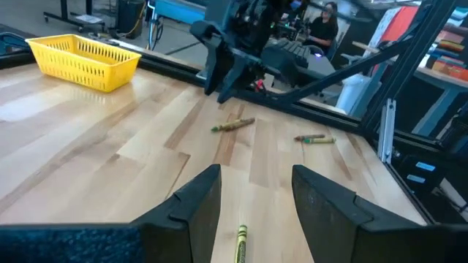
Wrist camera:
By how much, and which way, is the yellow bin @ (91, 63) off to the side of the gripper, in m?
Left: 0.25 m
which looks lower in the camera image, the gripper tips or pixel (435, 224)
Pixel (435, 224)
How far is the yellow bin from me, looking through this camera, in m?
0.39 m
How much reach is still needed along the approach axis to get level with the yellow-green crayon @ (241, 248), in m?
0.08 m
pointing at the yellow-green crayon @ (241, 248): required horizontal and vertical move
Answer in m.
Left: 0.01 m, down: 0.12 m
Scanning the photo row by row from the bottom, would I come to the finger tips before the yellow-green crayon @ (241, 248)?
No
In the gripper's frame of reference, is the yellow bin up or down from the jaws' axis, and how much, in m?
Up: 0.03 m
